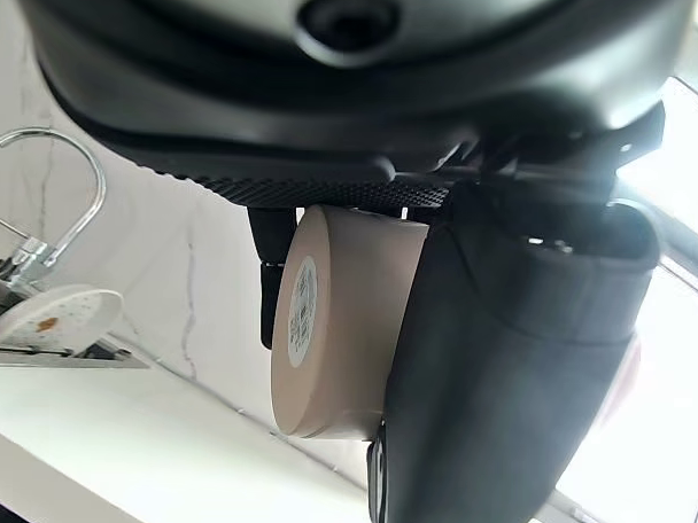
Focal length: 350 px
- the point at [77, 338] camera distance: 49 cm
- nearer the camera, the point at [59, 322] or the point at [393, 295]: the point at [393, 295]
- the point at [324, 475] range from camera: 53 cm
- range the point at [167, 172] to the point at [324, 475]: 58 cm
- the point at [432, 488] camera depth: 7 cm
- camera-to-point at [167, 172] distance: 7 cm
- distance camera to the point at [472, 476]: 6 cm
- true distance the point at [472, 476] to the point at [432, 488]: 1 cm
